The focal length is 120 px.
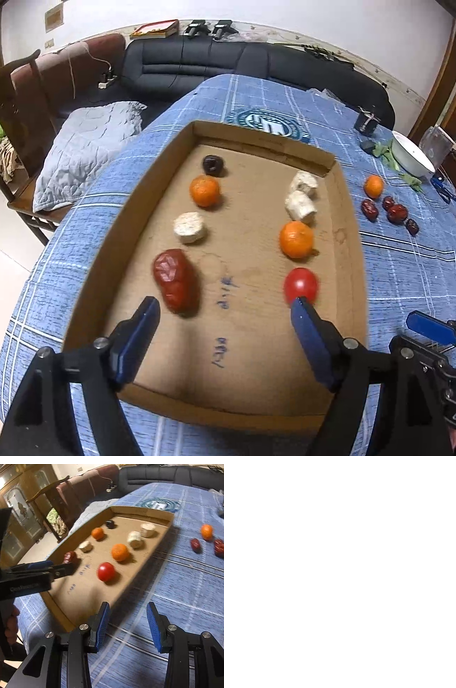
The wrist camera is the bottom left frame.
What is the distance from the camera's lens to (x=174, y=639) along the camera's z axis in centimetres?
6.1

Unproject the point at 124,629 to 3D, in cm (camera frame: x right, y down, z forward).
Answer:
(1.5, 7.3, 14.9)

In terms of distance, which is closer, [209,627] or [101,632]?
[101,632]

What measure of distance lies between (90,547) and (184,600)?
21.5 cm

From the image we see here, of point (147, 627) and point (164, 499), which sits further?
point (164, 499)

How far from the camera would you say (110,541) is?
258 millimetres

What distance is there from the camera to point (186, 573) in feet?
0.539

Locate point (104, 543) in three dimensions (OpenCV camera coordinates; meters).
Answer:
(-0.018, -0.074, 0.260)

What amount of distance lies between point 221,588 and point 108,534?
26.8cm

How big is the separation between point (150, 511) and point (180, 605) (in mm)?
221

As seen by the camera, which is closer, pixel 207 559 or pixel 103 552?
pixel 207 559

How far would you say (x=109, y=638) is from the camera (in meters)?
0.147

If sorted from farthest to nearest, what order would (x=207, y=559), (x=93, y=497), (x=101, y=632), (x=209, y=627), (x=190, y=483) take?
(x=93, y=497) → (x=190, y=483) → (x=207, y=559) → (x=209, y=627) → (x=101, y=632)

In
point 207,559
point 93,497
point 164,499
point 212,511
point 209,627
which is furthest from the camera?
point 93,497

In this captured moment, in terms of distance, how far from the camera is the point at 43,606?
21.3 cm

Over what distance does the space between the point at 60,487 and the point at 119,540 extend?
4.049ft

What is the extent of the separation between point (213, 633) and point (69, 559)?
0.281m

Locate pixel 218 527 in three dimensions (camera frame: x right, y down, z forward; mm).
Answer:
(269, -128, 190)

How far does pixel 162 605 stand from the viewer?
151 millimetres

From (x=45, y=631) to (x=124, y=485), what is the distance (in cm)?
163.6

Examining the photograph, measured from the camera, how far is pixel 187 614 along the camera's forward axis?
0.429 feet

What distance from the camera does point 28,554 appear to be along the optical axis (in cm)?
227.8

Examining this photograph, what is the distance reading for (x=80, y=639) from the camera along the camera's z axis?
6.7cm
